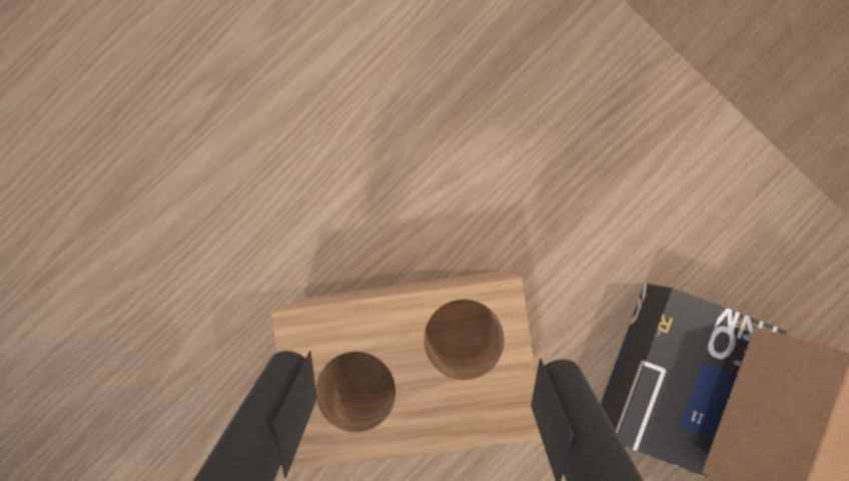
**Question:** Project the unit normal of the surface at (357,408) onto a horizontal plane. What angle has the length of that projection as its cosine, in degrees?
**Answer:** approx. 0 deg

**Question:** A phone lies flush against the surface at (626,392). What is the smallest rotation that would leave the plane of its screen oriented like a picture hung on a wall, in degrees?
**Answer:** approx. 0 deg

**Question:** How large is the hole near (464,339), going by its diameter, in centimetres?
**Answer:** approx. 3 centimetres

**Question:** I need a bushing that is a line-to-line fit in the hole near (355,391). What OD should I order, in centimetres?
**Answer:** approx. 3 centimetres

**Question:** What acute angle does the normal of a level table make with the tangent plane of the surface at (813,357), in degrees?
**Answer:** approx. 20 deg

